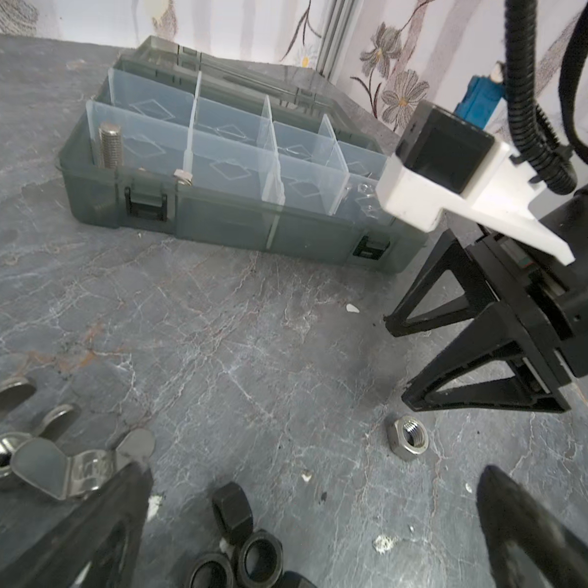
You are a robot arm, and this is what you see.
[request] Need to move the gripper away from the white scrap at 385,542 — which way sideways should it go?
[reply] left
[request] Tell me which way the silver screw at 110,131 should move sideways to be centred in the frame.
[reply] right
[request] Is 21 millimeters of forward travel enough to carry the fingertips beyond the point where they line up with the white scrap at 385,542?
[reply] no
